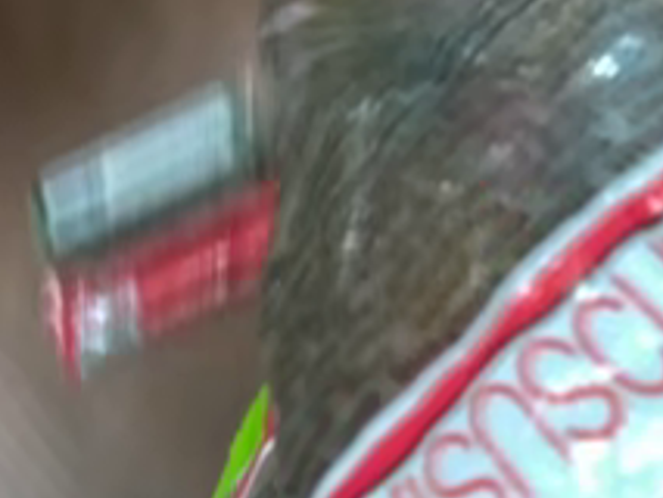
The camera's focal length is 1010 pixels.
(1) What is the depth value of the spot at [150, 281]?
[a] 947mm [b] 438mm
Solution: [b] 438mm
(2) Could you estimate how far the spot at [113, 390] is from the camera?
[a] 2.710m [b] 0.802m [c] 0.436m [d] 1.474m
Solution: [c] 0.436m
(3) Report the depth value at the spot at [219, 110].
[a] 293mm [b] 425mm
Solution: [b] 425mm
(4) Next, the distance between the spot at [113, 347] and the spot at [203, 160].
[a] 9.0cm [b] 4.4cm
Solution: [a] 9.0cm
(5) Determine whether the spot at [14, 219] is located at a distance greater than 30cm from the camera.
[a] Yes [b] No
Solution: [a] Yes
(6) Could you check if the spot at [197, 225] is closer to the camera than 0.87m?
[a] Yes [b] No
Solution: [a] Yes
